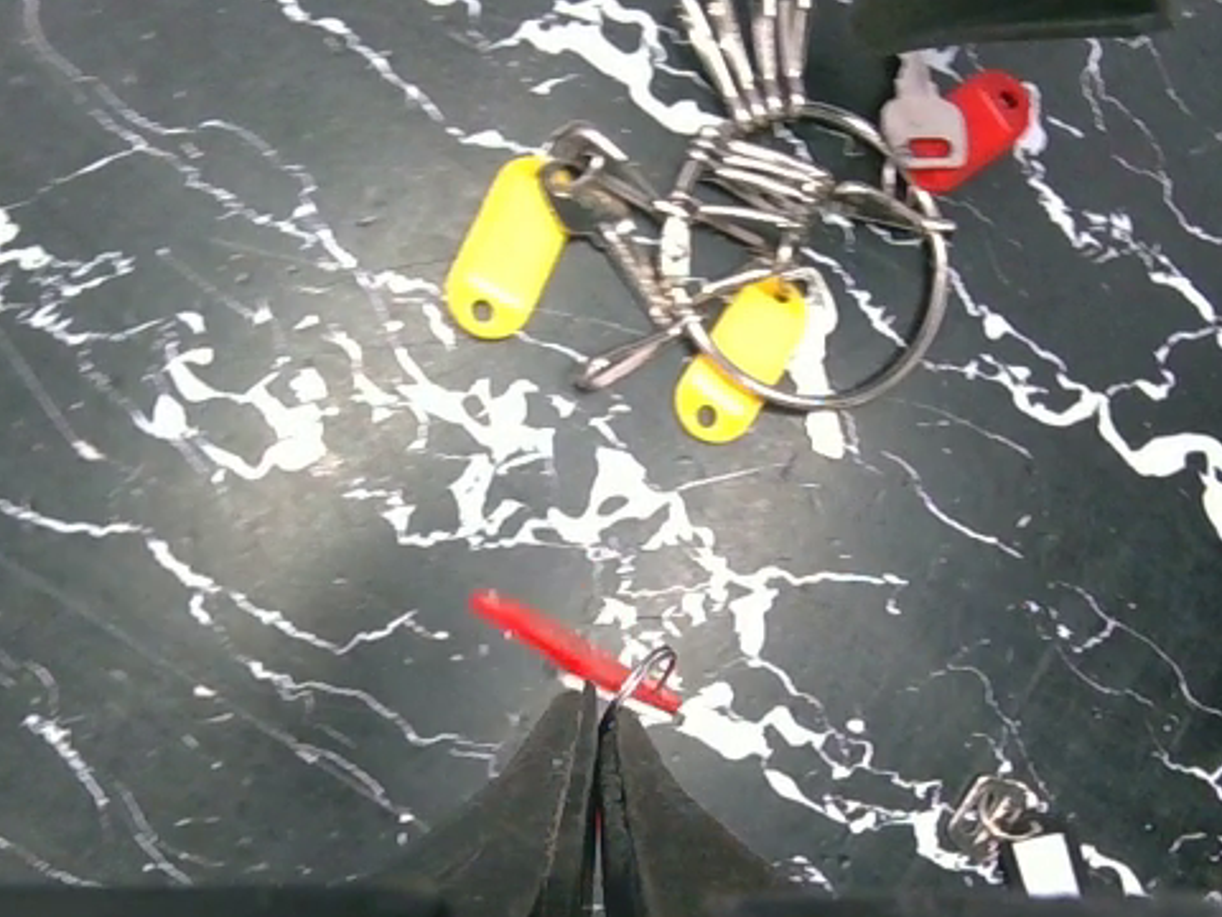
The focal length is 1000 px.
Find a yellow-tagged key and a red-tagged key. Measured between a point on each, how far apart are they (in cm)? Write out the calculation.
Yellow-tagged key: pixel (510, 250), depth ≈ 25.2 cm
Red-tagged key: pixel (515, 625), depth ≈ 25.9 cm
Offset in the image plane ≈ 9.5 cm
Depth offset = 25.9 − 25.2 = 0.7 cm
Straight-line distance = √(offset in the image plane² + depth offset²) = √(9.5² + 0.7²) = 9.5 cm
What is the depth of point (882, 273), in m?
0.280
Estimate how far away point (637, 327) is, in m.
0.265
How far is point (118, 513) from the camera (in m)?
0.237
